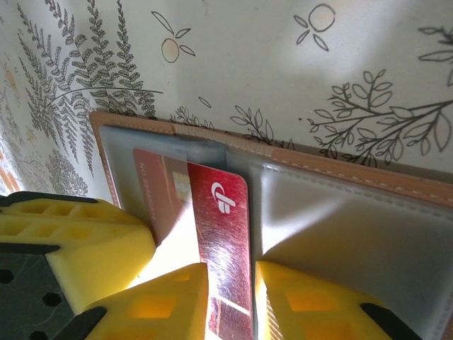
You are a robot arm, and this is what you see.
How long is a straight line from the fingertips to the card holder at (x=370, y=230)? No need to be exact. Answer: 47 millimetres.
